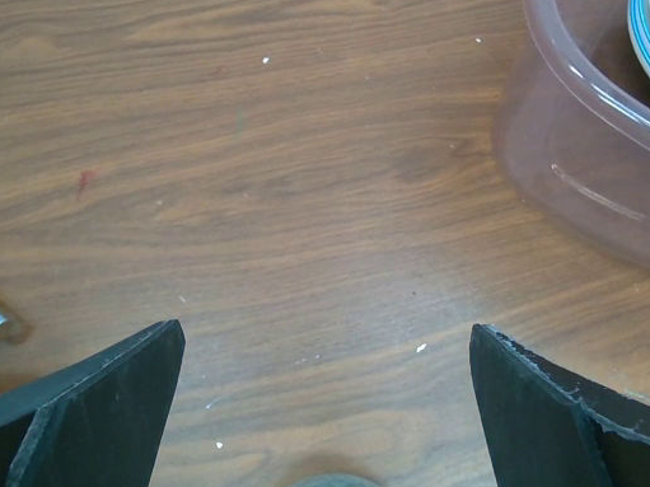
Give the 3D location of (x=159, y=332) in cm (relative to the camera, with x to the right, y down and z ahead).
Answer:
(-4.4, 2.4, 13.5)

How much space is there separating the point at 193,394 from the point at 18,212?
19.3cm

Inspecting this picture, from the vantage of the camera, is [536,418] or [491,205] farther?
[491,205]

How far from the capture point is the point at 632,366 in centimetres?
34.1

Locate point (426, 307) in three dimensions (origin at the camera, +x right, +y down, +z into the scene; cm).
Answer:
(7.4, 4.6, 35.6)

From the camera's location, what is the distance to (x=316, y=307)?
35.6cm

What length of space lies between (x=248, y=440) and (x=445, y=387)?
0.451 feet

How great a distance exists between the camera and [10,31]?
0.438m

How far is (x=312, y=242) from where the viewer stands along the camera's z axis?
0.373 meters

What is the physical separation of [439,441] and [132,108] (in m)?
0.347

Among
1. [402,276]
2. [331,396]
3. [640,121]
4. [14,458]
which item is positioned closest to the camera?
[14,458]

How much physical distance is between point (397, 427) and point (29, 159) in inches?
13.47

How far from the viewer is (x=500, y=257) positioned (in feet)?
1.212

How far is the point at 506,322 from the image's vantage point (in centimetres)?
35.2

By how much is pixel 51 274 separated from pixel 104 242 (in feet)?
0.138

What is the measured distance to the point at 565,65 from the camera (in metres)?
0.238

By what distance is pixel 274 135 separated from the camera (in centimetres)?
40.4

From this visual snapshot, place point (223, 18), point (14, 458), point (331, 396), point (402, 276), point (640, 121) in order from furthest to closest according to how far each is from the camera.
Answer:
point (223, 18), point (402, 276), point (331, 396), point (640, 121), point (14, 458)

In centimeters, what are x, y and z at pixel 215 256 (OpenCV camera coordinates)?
(-8.0, 0.9, 36.8)

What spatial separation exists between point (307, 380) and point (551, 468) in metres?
0.261

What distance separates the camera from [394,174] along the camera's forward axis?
1.289 ft

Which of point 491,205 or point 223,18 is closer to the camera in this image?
point 491,205
